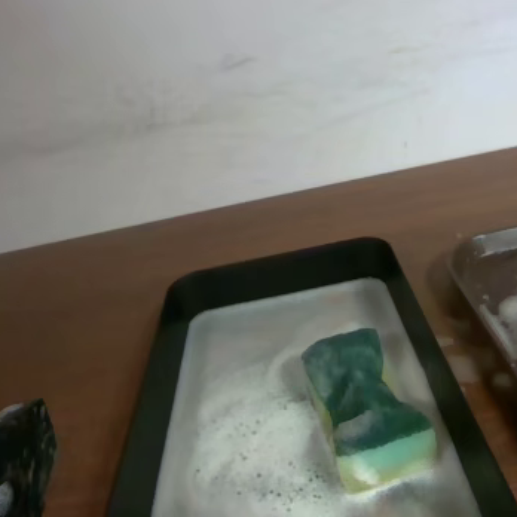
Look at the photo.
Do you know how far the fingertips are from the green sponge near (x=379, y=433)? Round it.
0.17 m
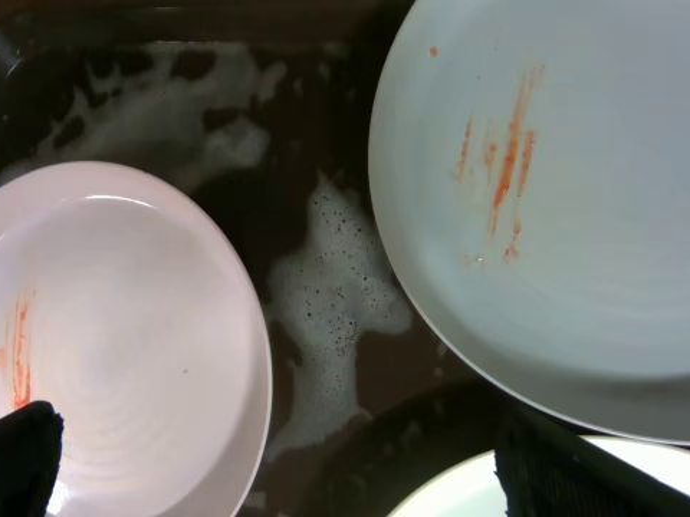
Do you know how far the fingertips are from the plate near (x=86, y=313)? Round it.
0.16 m
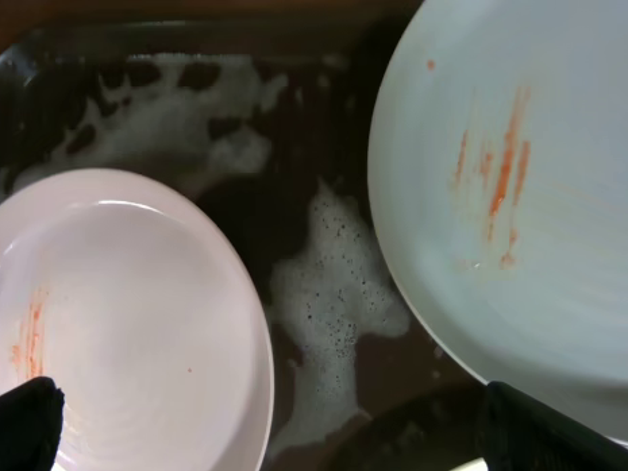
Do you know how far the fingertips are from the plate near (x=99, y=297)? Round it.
0.15 m
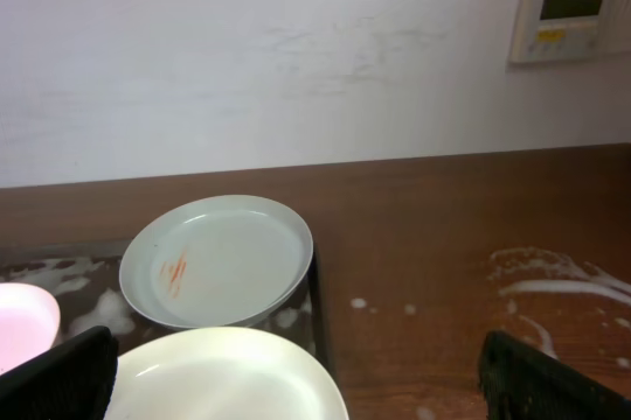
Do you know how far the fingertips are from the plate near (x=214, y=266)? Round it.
0.30 m
